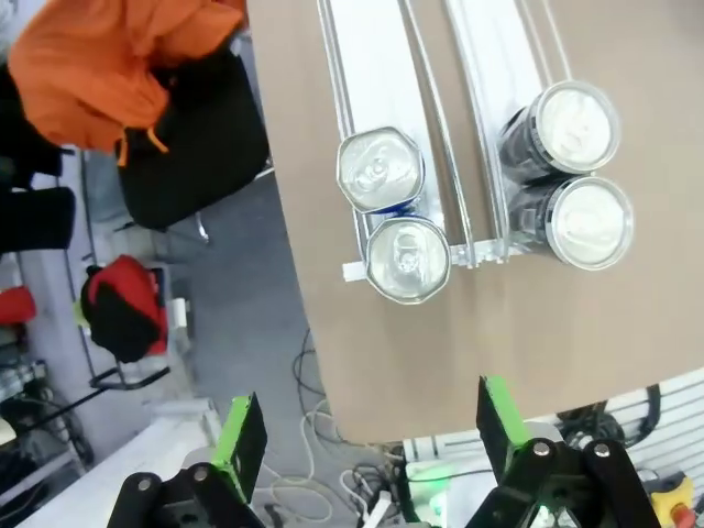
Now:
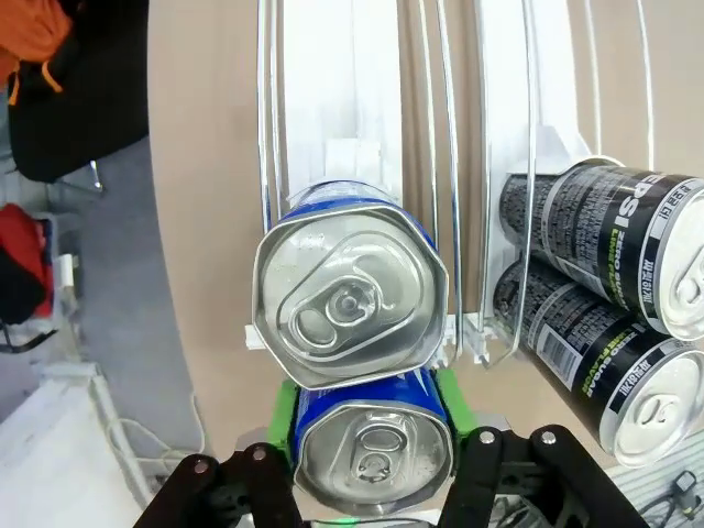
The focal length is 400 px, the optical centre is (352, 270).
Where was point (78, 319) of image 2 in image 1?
[191, 358]
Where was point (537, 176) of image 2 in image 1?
[508, 124]
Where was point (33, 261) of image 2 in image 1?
[147, 303]
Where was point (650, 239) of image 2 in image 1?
[532, 118]
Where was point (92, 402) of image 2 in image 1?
[204, 434]
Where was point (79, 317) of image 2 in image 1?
[192, 356]
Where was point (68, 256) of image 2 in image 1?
[181, 300]
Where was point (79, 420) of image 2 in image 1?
[191, 450]
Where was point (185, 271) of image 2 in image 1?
[299, 232]
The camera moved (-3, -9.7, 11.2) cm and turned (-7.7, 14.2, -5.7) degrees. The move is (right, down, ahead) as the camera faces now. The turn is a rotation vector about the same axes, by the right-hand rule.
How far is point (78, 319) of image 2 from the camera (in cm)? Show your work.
Match in image 1: (191, 358)
Lens distortion: too large to triangulate
Depth ≈ 121.2 cm
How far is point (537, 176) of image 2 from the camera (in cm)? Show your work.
Match in image 1: (508, 124)
Lens distortion: too large to triangulate
Depth ≈ 18.8 cm
